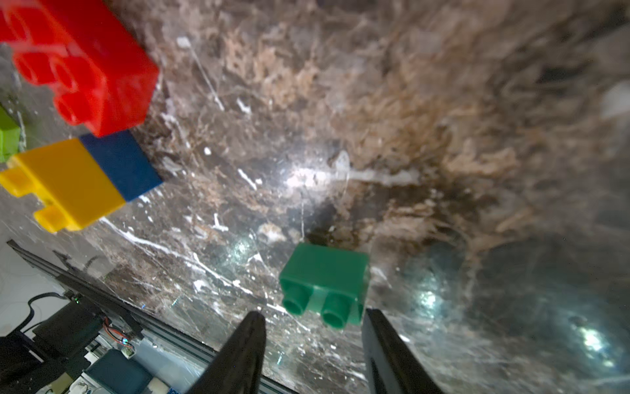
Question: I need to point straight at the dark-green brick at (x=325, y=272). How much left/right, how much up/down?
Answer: right: 0.004 m and up: 0.026 m

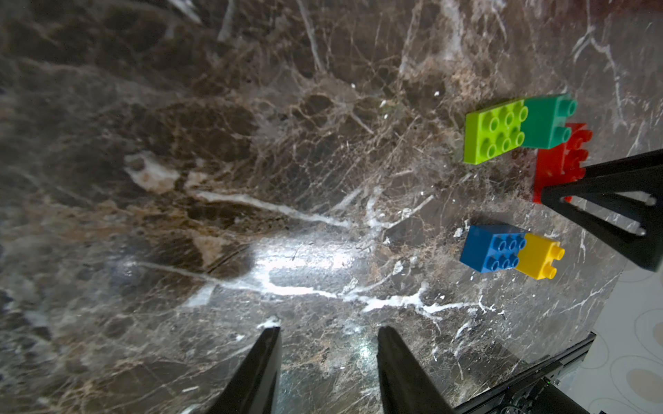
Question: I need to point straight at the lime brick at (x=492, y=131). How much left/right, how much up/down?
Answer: right: 0.110 m and up: 0.060 m

